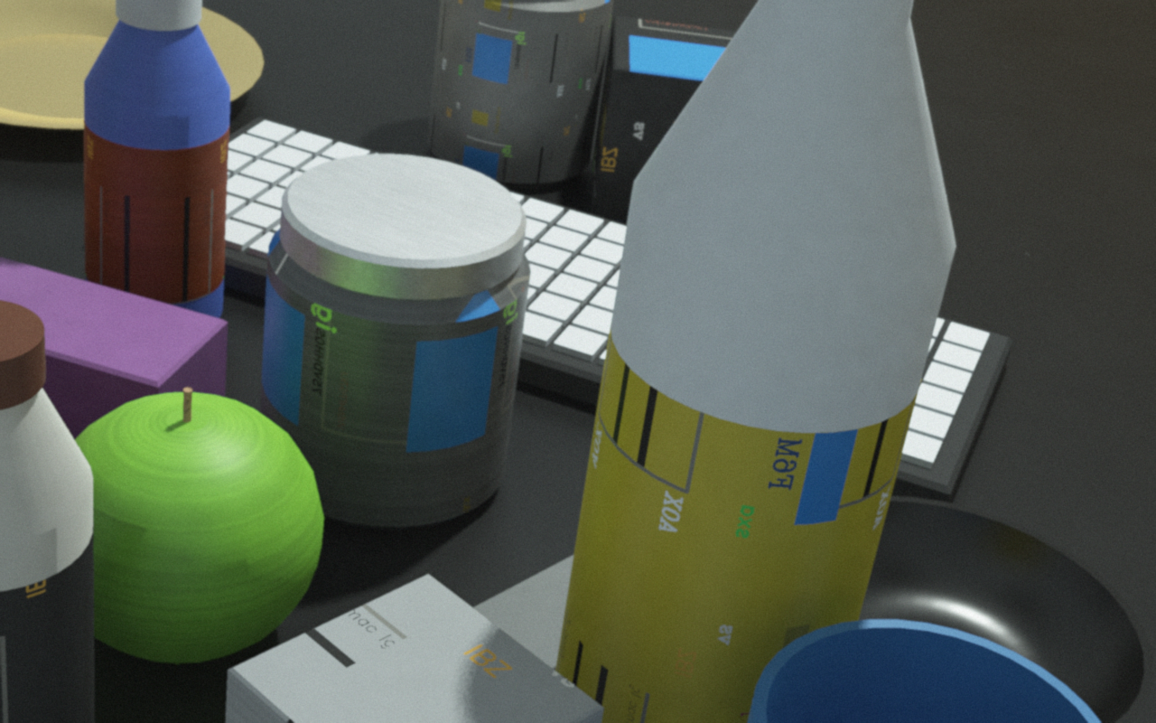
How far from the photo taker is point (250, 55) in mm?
908

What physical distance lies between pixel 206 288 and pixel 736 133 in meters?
0.351

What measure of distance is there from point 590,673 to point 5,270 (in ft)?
0.991

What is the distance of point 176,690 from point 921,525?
25.1cm

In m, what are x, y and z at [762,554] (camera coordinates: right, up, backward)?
(0.043, -0.045, -0.431)

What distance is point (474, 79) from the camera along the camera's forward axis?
0.825 metres

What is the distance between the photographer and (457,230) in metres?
0.581

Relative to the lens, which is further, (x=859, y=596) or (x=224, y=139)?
(x=224, y=139)

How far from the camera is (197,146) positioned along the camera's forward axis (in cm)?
66.5

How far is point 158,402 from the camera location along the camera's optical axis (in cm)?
53.0

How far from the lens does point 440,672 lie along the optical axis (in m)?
0.421

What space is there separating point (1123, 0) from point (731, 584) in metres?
0.905

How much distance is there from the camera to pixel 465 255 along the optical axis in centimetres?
56.8

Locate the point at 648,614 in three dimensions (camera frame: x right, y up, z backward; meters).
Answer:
(0.017, -0.061, -0.447)

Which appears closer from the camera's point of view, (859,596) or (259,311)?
(859,596)

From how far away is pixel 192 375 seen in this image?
63.3cm

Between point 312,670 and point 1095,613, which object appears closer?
point 312,670
